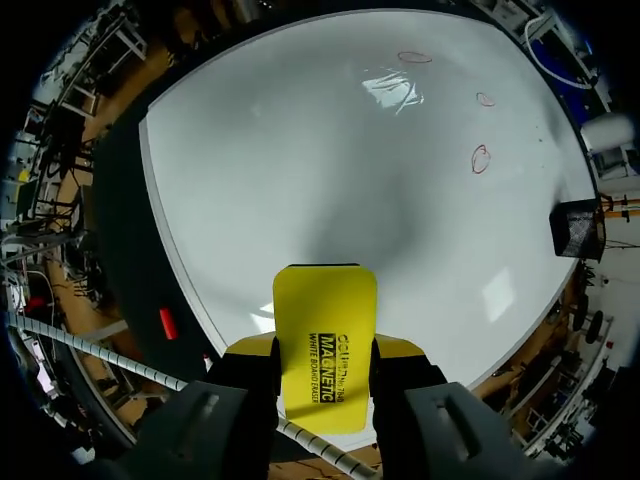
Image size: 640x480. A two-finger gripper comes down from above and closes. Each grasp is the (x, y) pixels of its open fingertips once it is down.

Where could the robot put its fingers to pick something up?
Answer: [[162, 297], [178, 345]]

